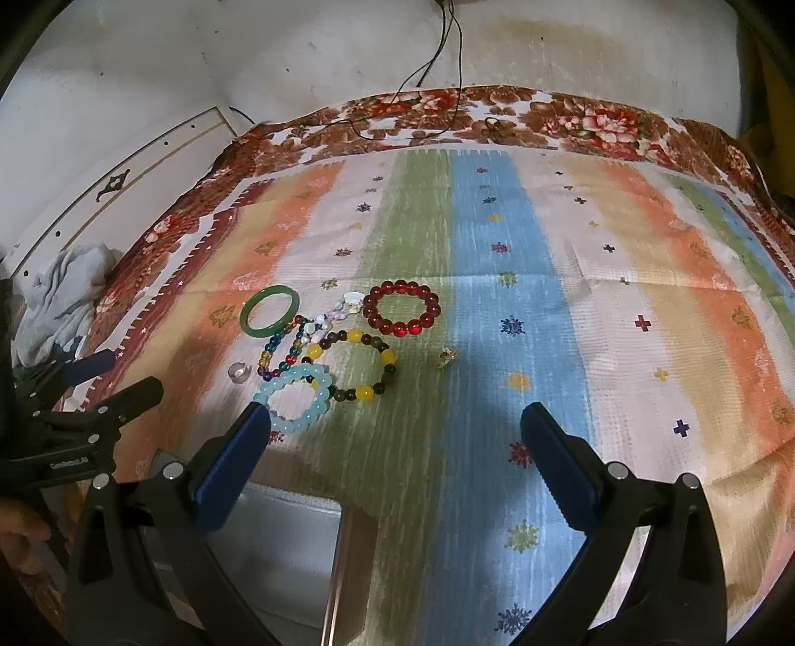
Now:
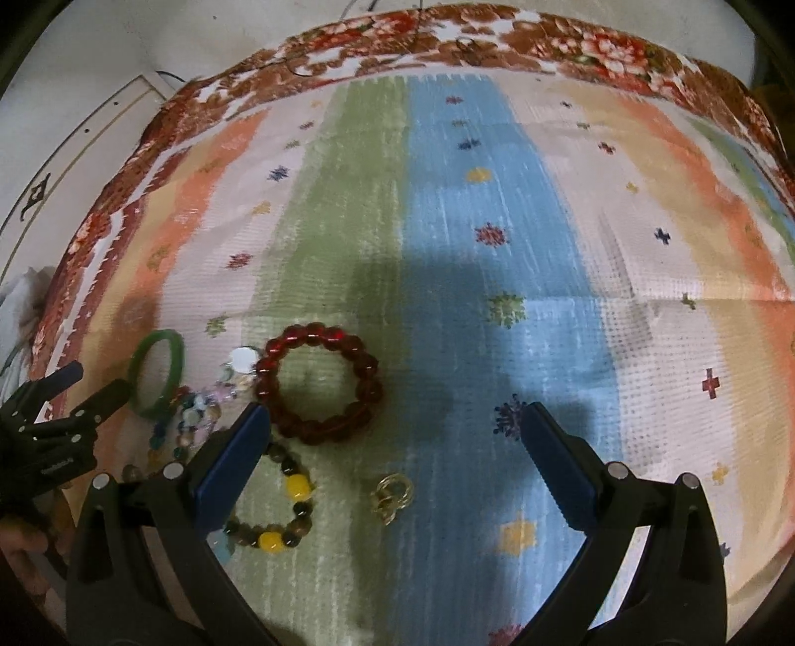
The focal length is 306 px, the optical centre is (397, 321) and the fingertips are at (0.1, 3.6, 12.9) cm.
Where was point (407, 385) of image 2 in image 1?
[454, 309]
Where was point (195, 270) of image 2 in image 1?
[305, 255]
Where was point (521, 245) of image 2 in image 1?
[516, 253]
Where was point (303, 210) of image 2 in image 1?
[386, 230]
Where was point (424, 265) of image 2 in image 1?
[462, 260]
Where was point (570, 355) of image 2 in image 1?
[541, 300]
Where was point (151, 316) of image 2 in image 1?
[266, 280]
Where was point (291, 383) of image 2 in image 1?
[386, 308]
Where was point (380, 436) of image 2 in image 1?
[440, 330]
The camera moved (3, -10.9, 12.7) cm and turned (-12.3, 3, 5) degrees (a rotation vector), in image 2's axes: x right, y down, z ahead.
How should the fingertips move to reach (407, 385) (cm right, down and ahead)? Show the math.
Match in image 1: (454, 309)
Lens distortion: small
Corrected for the turn = (454, 309) rotated by (12.3, -3, -5) degrees = (435, 238)
Parallax in y = 238 - 385 = -147 px
Pixels from centre = 238 - 321 = -83 px
Depth = (focal length × move down - pixels from centre × move ahead) / parallax = (306 × (-10.9) - (-83) × 12.7) / (-147) = (-3335.4 - (-1054.1)) / (-147) = -2281.3 / (-147) = 15.5 cm
Right of the camera = (x - centre x) × depth / focal length = (407 - 397) × 15.5 / 306 = 0.5 cm
Down from the camera = (y - centre y) × depth / focal length = (385 - 321) × 15.5 / 306 = 3.2 cm
Offset = (right, down, depth) - fingertips = (0.5, 3.2, 15.5) - (0.1, 3.6, 12.9) = (0.4, -0.4, 2.6) cm
Is that point where the fingertips would close? no
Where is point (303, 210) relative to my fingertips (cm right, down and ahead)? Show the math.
Match in image 1: (386, 230)
Lens distortion: too large to triangulate
Estimated depth ≈ 23.4 cm
Right of the camera ≈ -7.8 cm
Down from the camera ≈ -9.3 cm
Offset = (right, down, depth) - fingertips = (-7.8, -9.3, 23.4) - (0.1, 3.6, 12.9) = (-7.9, -12.9, 10.5) cm
Is that point where the fingertips would close? no
